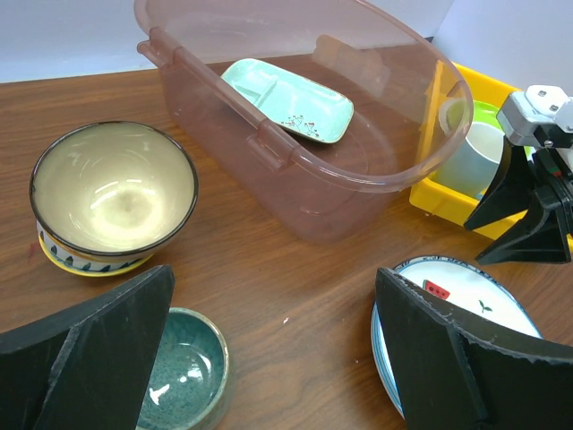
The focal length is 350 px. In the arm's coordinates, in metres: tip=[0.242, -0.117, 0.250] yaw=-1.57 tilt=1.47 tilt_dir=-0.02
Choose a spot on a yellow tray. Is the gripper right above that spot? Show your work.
Yellow tray: pixel (442, 202)
Where the gripper would land: (237, 385)
Offset right in the picture ≈ 0.263 m
Offset up in the picture ≈ 0.235 m
Picture right, in the arm's axes = (cos(yaw), sin(yaw)) = (cos(-1.57), sin(-1.57)) = (0.001, -1.000)
Picture up, in the arm's axes = (-sin(yaw), cos(yaw)) = (1.000, 0.001)
Move = offset right × picture right + offset up × picture up = 0.263 × (0.001, -1.000) + 0.235 × (1.000, 0.001) = (0.235, -0.263) m
Goal = tip + move = (0.242, -0.117) + (0.235, -0.263) = (0.477, -0.380) m
Length of the move = √(0.235² + (-0.263)²) = 0.353 m
Lined up (within 0.02 m)? 0.353 ≥ 0.02, so no
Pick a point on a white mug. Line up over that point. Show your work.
White mug: pixel (468, 172)
Where the gripper would land: (237, 385)
Offset right in the picture ≈ 0.290 m
Offset up in the picture ≈ 0.263 m
Picture right, in the arm's axes = (cos(yaw), sin(yaw)) = (cos(-1.57), sin(-1.57)) = (0.001, -1.000)
Picture up, in the arm's axes = (-sin(yaw), cos(yaw)) = (1.000, 0.001)
Move = offset right × picture right + offset up × picture up = 0.290 × (0.001, -1.000) + 0.263 × (1.000, 0.001) = (0.263, -0.290) m
Goal = tip + move = (0.242, -0.117) + (0.263, -0.290) = (0.505, -0.407) m
Length of the move = √(0.263² + (-0.290)²) = 0.391 m
Already lined up (within 0.02 m)? 0.391 ≥ 0.02, so no
